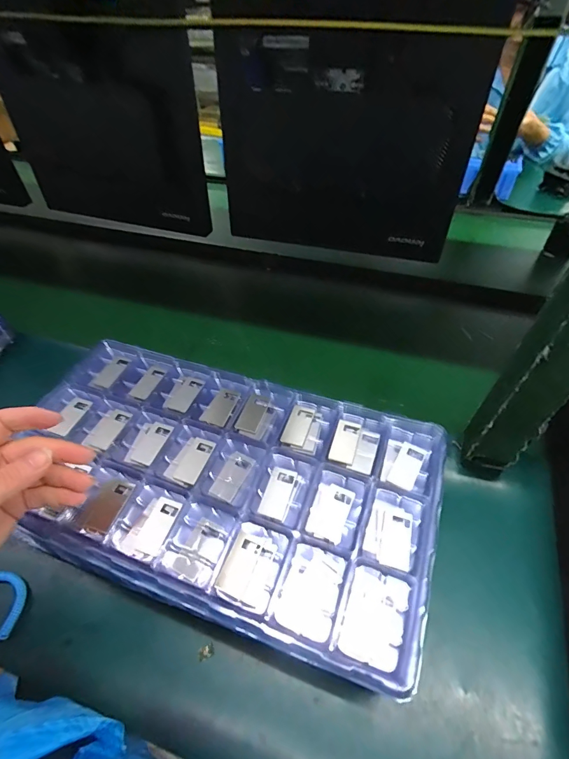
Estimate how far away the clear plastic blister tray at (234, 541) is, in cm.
33.6
